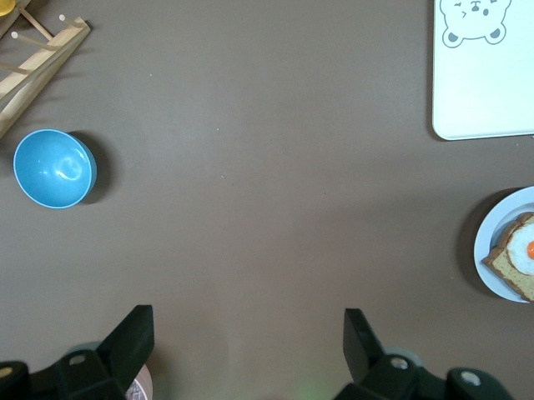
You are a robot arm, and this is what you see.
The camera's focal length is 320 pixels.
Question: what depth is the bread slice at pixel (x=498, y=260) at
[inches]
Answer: 22.4

